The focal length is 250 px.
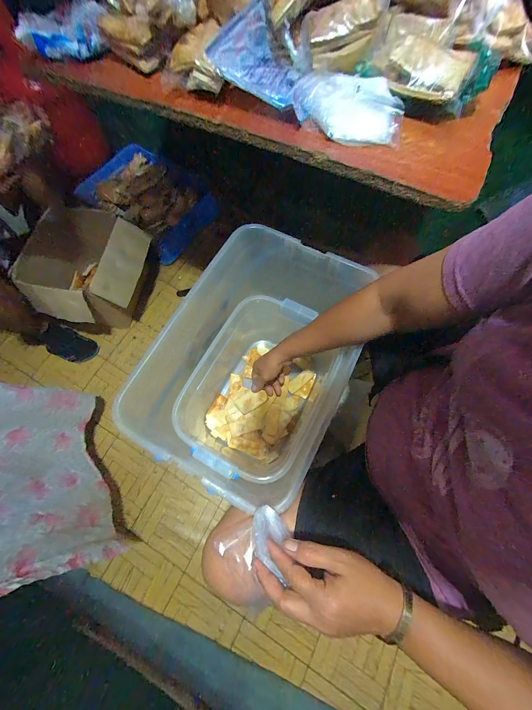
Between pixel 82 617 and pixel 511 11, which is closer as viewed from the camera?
pixel 511 11

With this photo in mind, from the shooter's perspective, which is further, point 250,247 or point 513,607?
point 250,247

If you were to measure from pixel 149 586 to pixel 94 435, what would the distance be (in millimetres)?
519

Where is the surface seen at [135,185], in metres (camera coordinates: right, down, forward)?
(-0.552, -0.712, 1.079)

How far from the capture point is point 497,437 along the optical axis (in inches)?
7.74

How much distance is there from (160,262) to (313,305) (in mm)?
802

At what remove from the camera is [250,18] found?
32.3cm

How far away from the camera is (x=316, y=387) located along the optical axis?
2.134 ft

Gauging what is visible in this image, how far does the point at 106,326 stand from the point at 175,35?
906 mm

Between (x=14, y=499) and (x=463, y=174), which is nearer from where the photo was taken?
(x=463, y=174)

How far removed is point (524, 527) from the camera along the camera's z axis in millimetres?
171

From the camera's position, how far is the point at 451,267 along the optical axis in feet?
0.85

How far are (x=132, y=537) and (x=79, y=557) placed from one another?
308mm

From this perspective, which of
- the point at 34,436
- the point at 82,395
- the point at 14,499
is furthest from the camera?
the point at 82,395

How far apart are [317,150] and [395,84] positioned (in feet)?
0.41

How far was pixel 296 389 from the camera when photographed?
0.65 m

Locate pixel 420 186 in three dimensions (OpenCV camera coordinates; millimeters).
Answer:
(190, -207, 320)

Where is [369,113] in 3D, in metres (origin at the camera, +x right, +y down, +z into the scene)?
(0.135, -0.315, 0.341)

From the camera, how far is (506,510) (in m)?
0.18

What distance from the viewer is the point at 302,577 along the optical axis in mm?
253

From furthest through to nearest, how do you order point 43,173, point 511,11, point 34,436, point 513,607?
point 43,173 > point 34,436 > point 511,11 > point 513,607

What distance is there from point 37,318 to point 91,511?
78.4cm

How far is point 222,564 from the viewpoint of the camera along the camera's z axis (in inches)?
13.06
